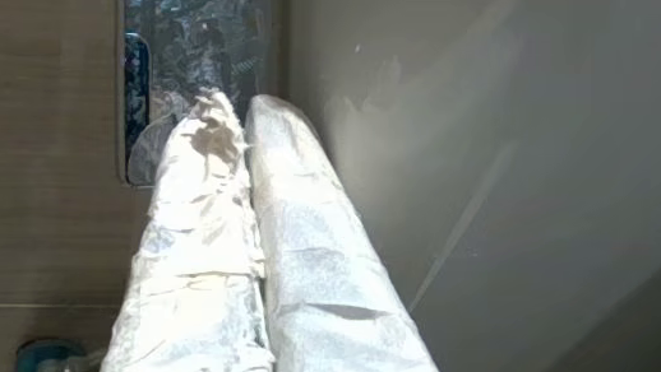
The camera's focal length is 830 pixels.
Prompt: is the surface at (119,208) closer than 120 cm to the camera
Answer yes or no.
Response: Yes

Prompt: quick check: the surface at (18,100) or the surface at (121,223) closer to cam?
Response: The surface at (18,100)

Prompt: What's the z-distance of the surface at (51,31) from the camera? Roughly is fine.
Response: Around 39 cm

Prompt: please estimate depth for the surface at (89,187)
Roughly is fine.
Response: Around 47 cm

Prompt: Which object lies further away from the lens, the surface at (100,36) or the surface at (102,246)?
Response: The surface at (102,246)

